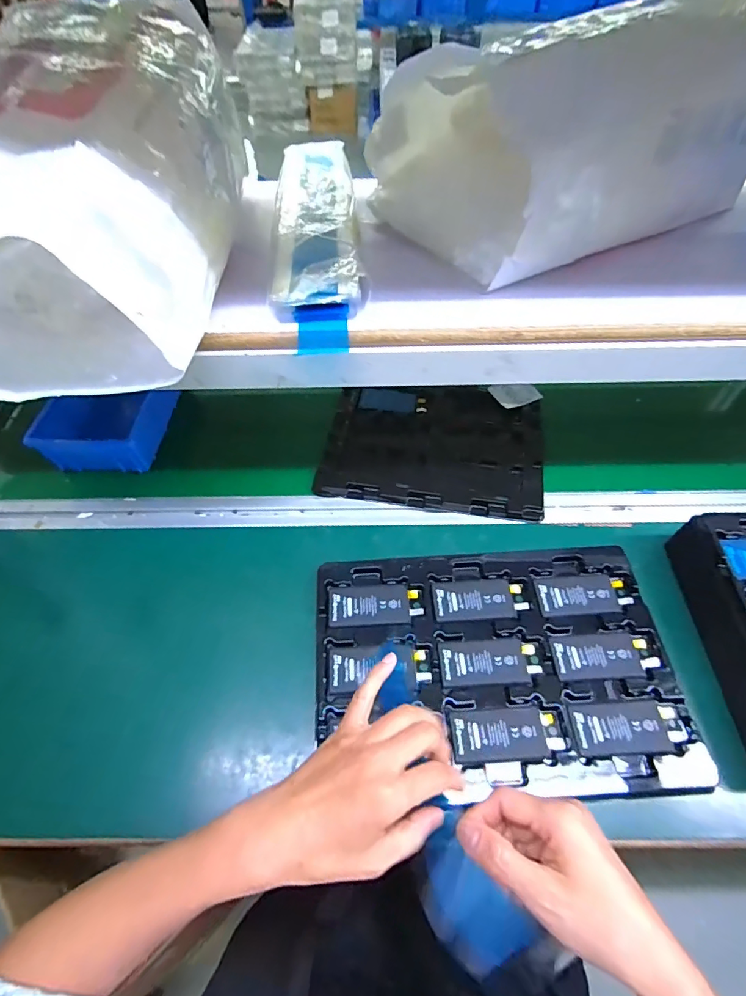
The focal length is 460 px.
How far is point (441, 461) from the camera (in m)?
0.604
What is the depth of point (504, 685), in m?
0.436
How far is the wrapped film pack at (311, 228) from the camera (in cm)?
46.7
